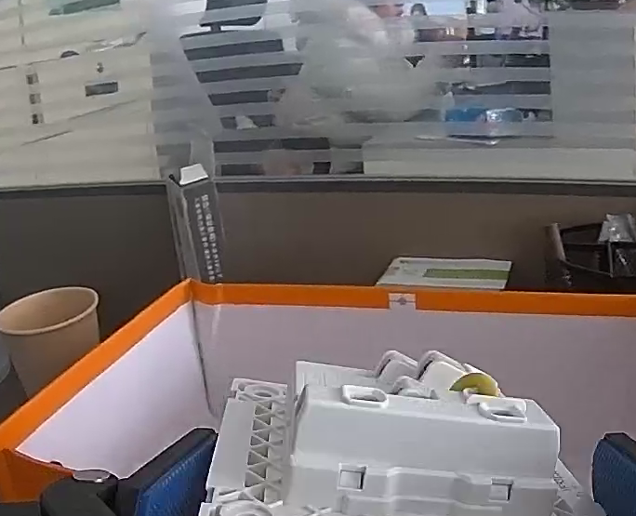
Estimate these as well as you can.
Operator: Range to the spot at pixel [130, 138] in cm? Leave out the unit.
Robot: 59.9
Operator: Of the spot at pixel [576, 515] and the spot at pixel [549, 408], which lies nearer to the camera?
Robot: spot at pixel [576, 515]
Operator: Estimate the camera's range to the spot at pixel [405, 422]. Measure in cm. Leave out the unit.
Robot: 11.5
Operator: distance camera the spot at pixel [301, 105]
Measure in cm. Leave out the unit.
Robot: 53.1
